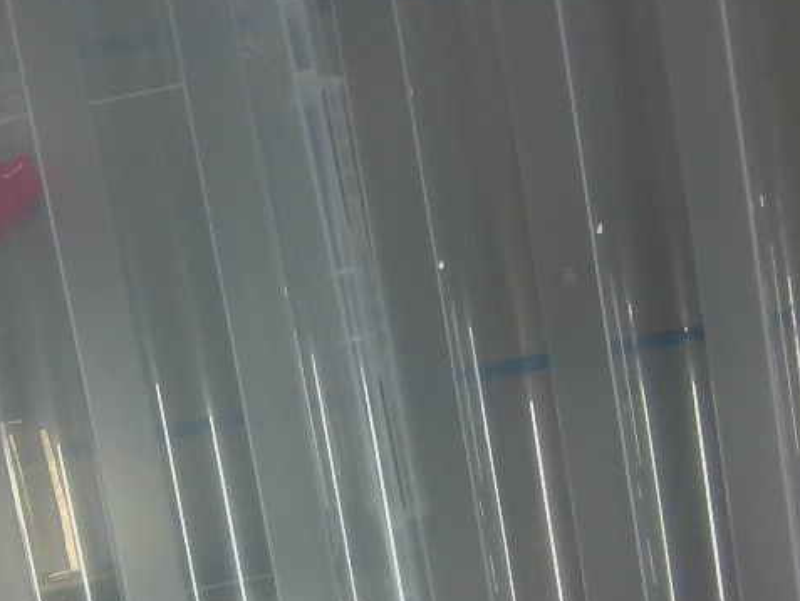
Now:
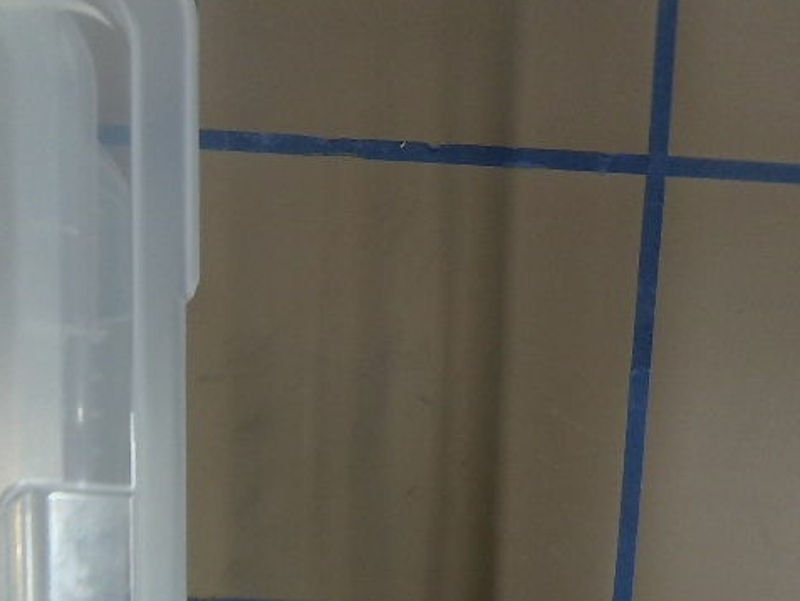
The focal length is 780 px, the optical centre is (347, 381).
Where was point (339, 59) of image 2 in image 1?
out of view
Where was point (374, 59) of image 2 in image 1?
out of view
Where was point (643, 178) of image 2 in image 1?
out of view
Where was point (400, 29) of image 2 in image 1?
out of view
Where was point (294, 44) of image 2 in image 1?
out of view
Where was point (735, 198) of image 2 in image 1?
out of view
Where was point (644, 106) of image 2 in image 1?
out of view
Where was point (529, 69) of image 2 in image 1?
out of view
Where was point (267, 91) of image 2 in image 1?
out of view
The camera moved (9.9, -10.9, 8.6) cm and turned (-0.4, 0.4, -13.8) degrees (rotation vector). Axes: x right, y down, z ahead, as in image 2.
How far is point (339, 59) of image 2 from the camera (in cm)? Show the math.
In image 1: out of view, so can't triangulate
Depth ~ 38.3 cm
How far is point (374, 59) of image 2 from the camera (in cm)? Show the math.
In image 1: out of view, so can't triangulate
Depth ~ 38.3 cm
